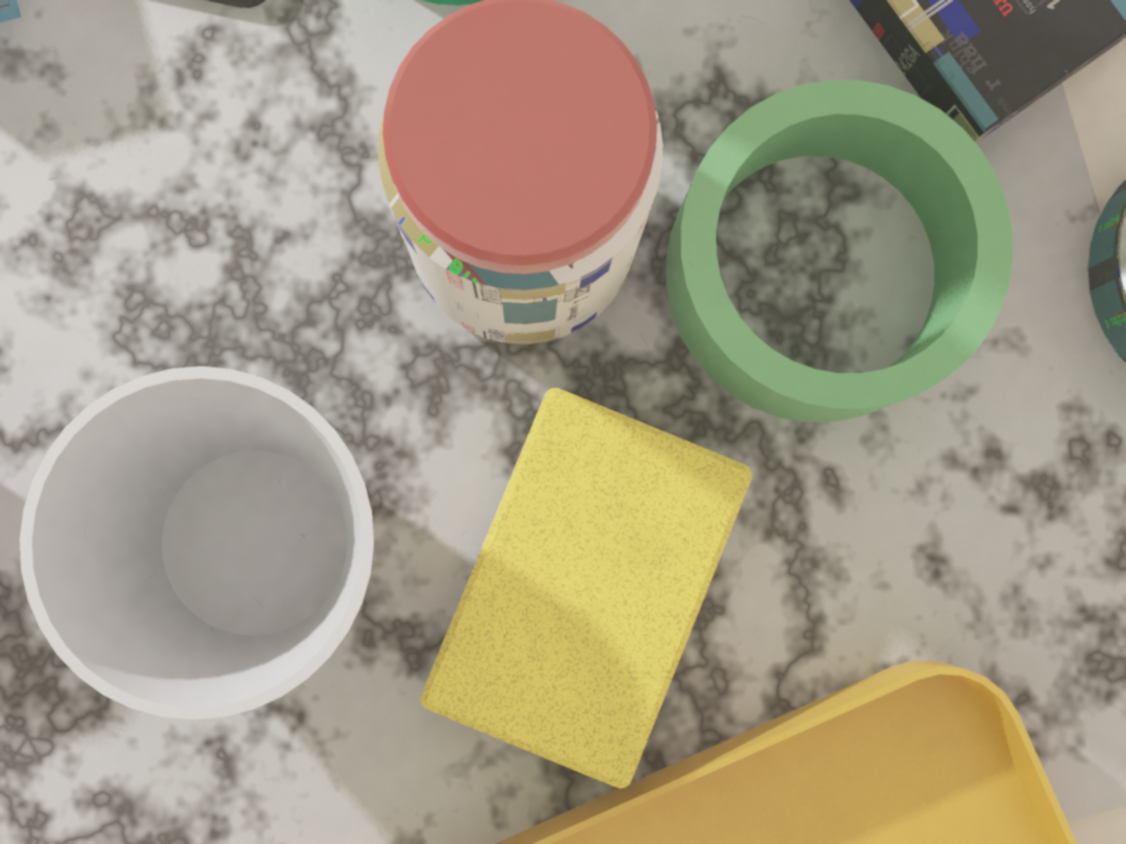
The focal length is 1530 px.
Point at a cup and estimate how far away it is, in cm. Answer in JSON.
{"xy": [196, 543], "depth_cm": 47.4}
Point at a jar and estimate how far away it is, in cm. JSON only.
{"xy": [520, 166], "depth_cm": 36.1}
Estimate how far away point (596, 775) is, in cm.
44.0
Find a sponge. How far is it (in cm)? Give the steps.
Pixel: (586, 588)
Opposite edges: (522, 747), (652, 428)
Span in the image = sqrt((652 - 522)**2 + (747 - 428)**2) = 344 px
Actual span ~ 10.0 cm
Depth = focal length * actual span / span in the image = 1530 * 10.0 / 344 = 44.5 cm
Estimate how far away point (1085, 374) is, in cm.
48.8
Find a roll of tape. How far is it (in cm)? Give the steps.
Pixel: (920, 175)
Opposite edges: (672, 311), (999, 185)
Span in the image = sqrt((999 - 672)**2 + (311 - 185)**2) = 350 px
Actual span ~ 10.3 cm
Depth = focal length * actual span / span in the image = 1530 * 10.3 / 350 = 45.0 cm
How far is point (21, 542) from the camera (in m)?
0.392
